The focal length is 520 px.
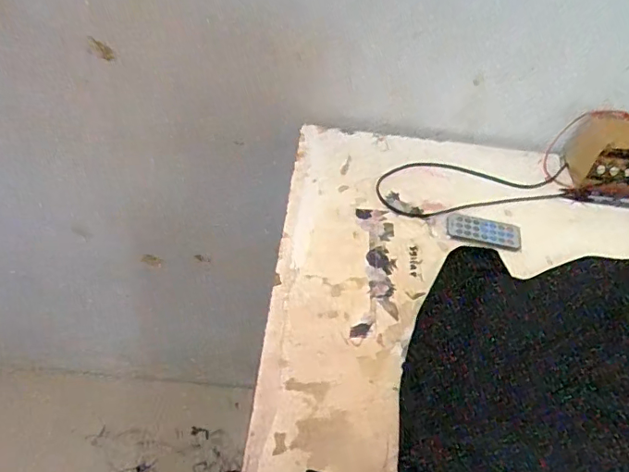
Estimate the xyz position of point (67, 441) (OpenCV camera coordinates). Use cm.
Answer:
(-54.9, 45.7, 118.7)

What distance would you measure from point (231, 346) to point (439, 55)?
799 millimetres

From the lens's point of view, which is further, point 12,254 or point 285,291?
point 12,254

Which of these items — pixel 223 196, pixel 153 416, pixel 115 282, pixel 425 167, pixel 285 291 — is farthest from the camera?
pixel 153 416

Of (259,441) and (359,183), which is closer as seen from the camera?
(259,441)

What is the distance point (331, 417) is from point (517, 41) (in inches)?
19.58

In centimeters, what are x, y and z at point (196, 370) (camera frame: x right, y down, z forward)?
(-27.3, 31.2, 122.5)

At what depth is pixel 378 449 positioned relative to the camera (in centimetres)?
41.8

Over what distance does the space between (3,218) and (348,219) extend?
689 mm

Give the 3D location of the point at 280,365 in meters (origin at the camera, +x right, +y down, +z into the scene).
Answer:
(-0.030, 0.117, 0.473)

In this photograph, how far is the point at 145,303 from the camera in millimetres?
1121

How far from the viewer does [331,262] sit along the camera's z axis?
1.823ft

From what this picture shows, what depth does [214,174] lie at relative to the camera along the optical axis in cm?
89.1

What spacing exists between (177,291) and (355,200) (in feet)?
1.913

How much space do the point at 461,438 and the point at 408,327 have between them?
0.135 metres

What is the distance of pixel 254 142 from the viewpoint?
0.819 metres

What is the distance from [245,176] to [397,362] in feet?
1.645

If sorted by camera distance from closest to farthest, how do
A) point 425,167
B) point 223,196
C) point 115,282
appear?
point 425,167 → point 223,196 → point 115,282

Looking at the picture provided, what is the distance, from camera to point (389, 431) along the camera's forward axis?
429 millimetres

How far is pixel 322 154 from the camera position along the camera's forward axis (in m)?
0.690

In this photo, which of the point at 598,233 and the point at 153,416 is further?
the point at 153,416

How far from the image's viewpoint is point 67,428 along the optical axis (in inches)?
47.13

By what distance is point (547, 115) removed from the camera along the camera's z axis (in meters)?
0.715
